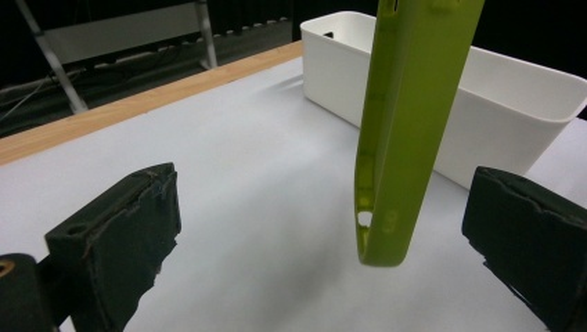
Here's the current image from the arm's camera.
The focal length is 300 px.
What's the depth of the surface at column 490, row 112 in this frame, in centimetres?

23.2 centimetres

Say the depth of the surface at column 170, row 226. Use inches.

3.3 inches

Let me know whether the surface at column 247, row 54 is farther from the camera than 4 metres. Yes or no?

No

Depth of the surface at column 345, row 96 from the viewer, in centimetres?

34.6 centimetres

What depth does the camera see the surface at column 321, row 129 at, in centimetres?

36.2 centimetres

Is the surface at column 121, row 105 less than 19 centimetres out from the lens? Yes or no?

No

